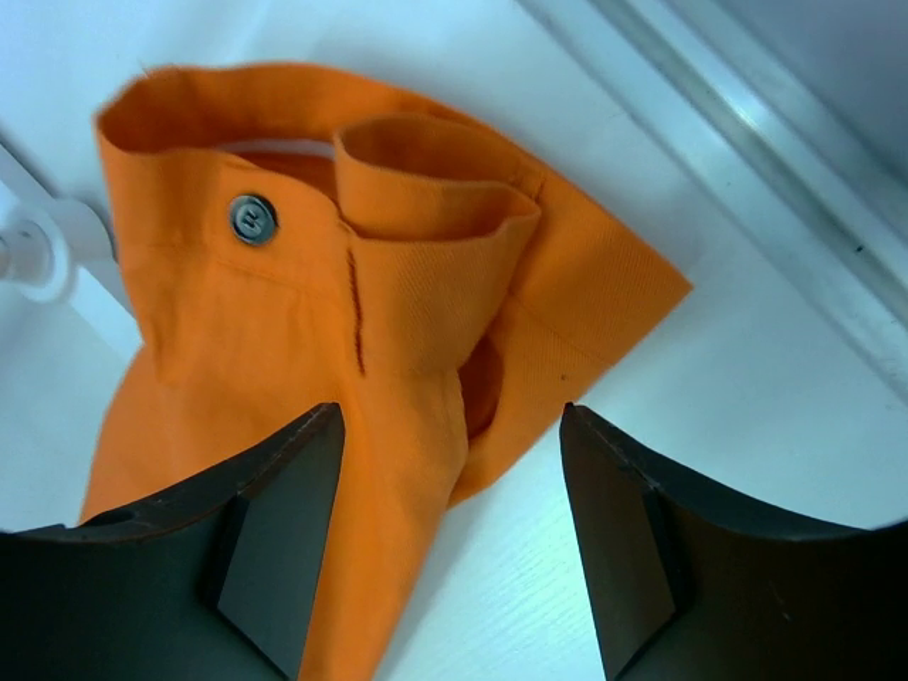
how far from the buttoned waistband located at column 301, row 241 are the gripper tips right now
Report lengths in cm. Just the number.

10.8

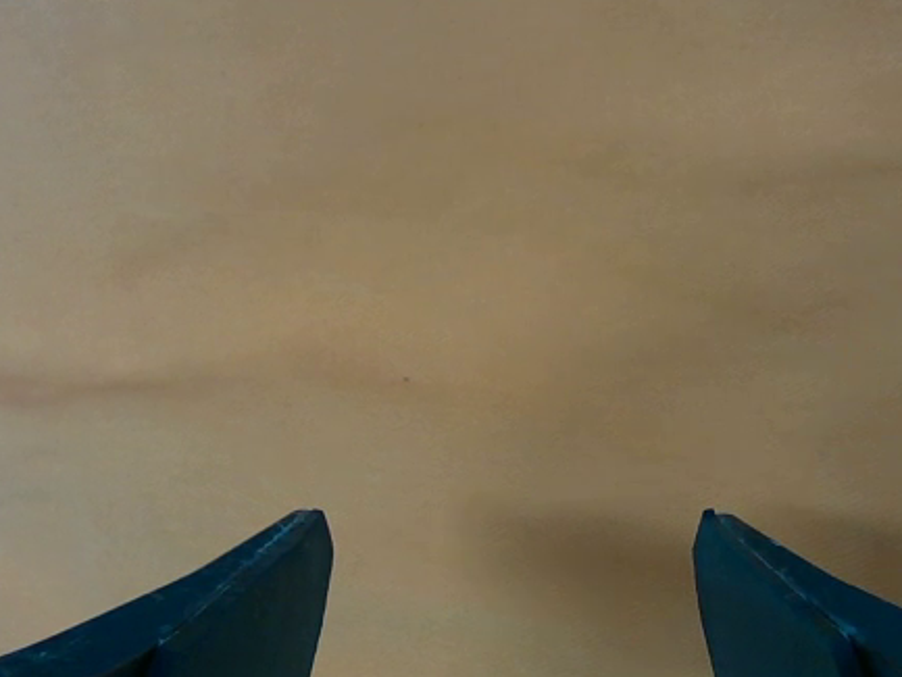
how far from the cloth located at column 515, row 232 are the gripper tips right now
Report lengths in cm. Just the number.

9.0

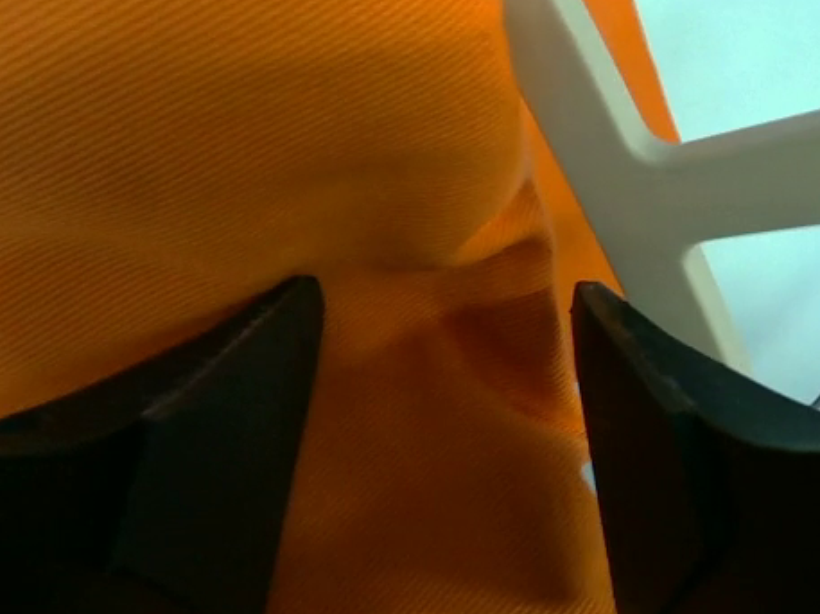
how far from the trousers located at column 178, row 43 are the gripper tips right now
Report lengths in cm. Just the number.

7.7

